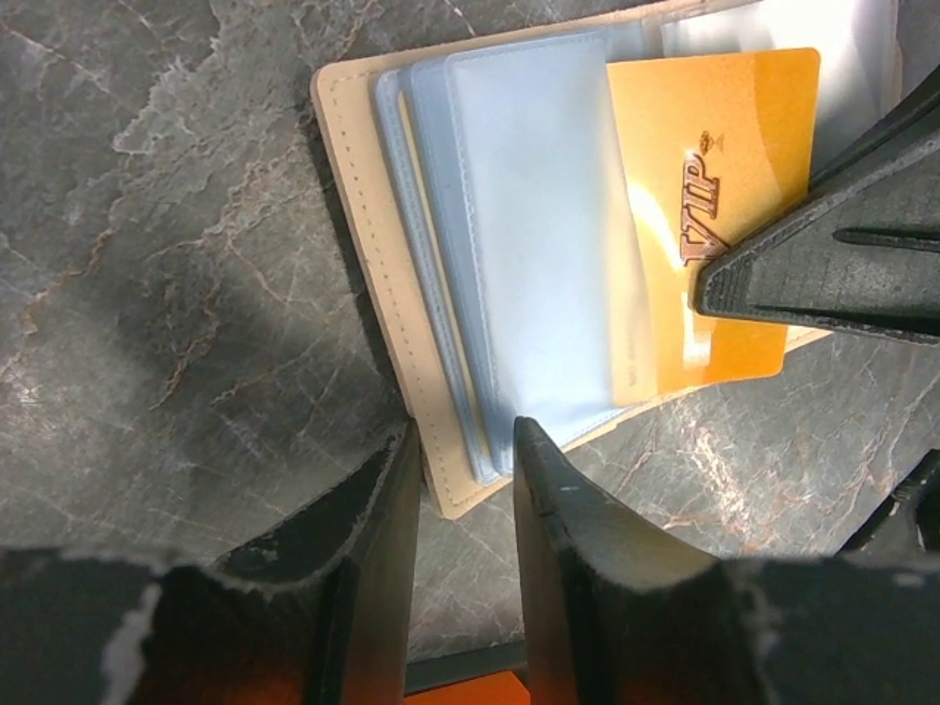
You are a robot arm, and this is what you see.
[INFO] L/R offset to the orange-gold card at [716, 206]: right 6.4cm
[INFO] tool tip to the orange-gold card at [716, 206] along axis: 5.0cm
